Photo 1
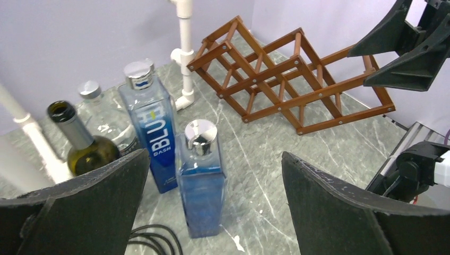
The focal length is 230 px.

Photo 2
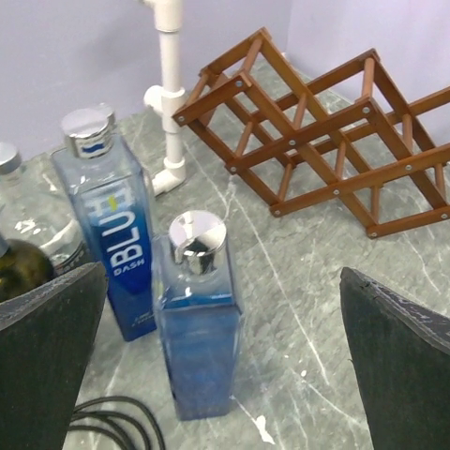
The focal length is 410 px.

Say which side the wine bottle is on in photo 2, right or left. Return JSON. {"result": "left"}
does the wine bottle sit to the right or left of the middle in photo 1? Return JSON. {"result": "left"}
